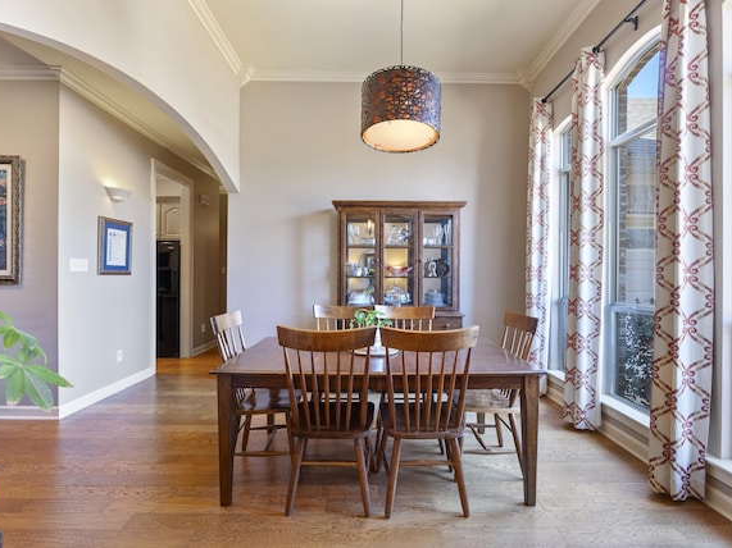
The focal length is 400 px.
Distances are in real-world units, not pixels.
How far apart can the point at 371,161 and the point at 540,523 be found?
342 cm

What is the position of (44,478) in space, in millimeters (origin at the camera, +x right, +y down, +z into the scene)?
(-1823, 1159, 2293)

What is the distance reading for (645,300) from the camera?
8.68 feet

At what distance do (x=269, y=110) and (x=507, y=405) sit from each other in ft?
12.0

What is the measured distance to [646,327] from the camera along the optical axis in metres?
2.61

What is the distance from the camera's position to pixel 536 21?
332 cm

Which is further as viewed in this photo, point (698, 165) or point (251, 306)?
point (251, 306)

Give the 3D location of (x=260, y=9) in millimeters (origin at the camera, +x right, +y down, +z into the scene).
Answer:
(-842, -2121, 3211)

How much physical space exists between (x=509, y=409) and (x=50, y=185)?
3706 mm

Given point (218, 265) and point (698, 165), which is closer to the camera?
point (698, 165)

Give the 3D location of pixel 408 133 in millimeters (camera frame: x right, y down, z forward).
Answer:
(255, -844, 2392)

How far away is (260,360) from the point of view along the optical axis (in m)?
2.14

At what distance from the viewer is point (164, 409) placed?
3.41 m

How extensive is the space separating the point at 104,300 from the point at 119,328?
37cm

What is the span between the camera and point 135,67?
2.55 meters

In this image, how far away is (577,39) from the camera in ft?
10.8

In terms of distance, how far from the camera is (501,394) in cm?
248

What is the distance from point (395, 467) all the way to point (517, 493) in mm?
741

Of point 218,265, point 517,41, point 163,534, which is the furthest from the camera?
point 218,265

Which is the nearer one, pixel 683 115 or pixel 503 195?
pixel 683 115

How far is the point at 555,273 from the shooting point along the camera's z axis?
3.74m

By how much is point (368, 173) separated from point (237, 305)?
196 centimetres

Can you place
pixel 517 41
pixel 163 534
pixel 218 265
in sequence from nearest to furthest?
pixel 163 534, pixel 517 41, pixel 218 265
